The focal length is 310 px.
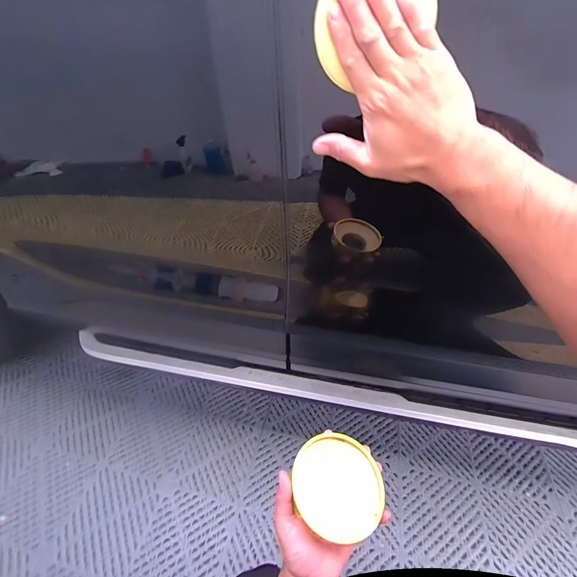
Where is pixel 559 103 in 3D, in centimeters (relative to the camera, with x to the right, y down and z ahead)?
(108.1, -73.7, 122.2)

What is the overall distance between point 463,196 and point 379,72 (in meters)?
0.135

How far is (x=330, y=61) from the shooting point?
29.7 centimetres

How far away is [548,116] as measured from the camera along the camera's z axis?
4.163 feet

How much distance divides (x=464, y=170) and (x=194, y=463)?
904mm

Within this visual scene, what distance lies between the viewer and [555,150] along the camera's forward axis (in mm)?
1315

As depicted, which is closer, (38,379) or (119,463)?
(119,463)

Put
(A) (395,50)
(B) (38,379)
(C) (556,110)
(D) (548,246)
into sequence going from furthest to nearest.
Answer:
(C) (556,110) > (B) (38,379) > (A) (395,50) > (D) (548,246)

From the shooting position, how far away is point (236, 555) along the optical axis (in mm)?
693

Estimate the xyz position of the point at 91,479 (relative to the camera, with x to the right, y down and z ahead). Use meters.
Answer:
(-0.515, 0.500, 0.800)

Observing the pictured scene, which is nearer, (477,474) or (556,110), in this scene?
(477,474)

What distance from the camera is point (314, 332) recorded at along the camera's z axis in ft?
2.187

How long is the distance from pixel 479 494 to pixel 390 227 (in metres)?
0.740

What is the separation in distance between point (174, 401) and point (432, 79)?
3.328ft

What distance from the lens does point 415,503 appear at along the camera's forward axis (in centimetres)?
77.0

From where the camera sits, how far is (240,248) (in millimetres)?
1573

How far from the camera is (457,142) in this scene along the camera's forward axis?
0.265m

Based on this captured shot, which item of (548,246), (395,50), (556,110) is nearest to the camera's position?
(548,246)

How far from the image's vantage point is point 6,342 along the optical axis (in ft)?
3.367

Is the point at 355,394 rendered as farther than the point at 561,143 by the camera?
No

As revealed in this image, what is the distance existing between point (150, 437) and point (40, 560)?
30.9 centimetres

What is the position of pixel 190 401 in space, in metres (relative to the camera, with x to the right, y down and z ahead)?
(-0.309, 0.359, 0.970)

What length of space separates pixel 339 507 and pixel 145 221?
169.1cm
